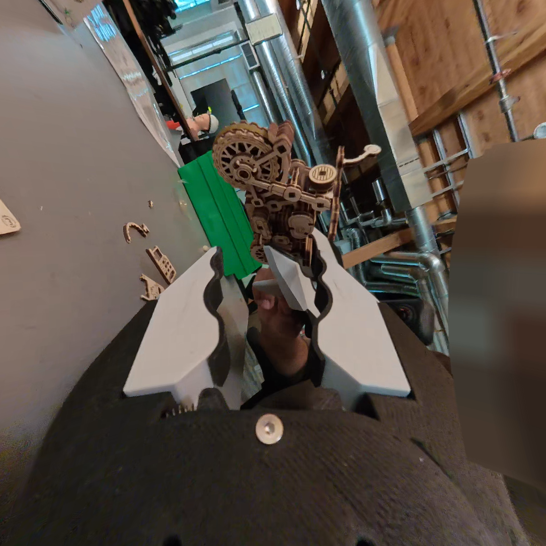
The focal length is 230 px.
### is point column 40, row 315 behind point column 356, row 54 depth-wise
nope

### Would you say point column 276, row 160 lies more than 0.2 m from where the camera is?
nope

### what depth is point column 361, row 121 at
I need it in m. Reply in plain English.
Along the camera's viewing axis, point column 361, row 121 is 3.79 m out.

